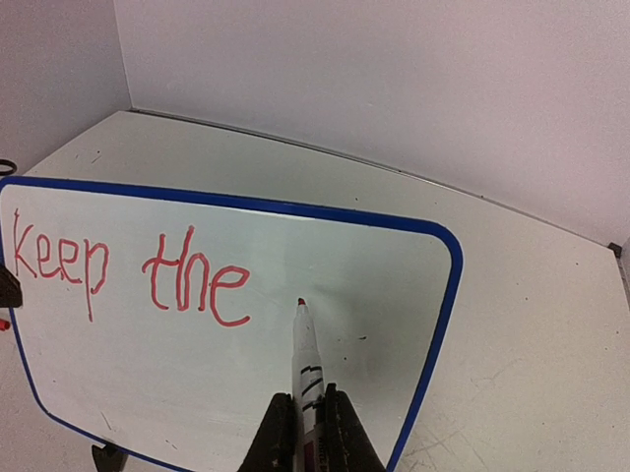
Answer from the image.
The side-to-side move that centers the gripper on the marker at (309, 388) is 0.2 cm to the left.
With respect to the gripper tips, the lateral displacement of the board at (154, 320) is 8.9 cm to the left.
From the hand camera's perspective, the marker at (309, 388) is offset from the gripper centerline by 0.7 cm up.
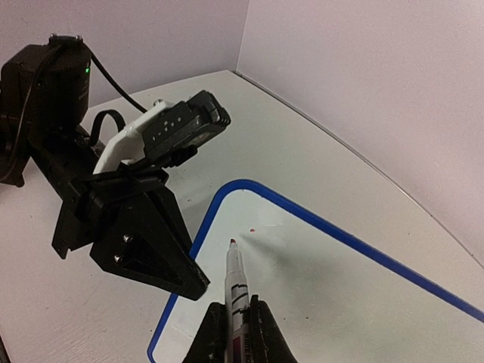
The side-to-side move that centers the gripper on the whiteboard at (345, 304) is 6.2 cm to the right.
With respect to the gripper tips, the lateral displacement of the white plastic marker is 0.2 cm to the left.
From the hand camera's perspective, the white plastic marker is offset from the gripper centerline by 0.7 cm up.
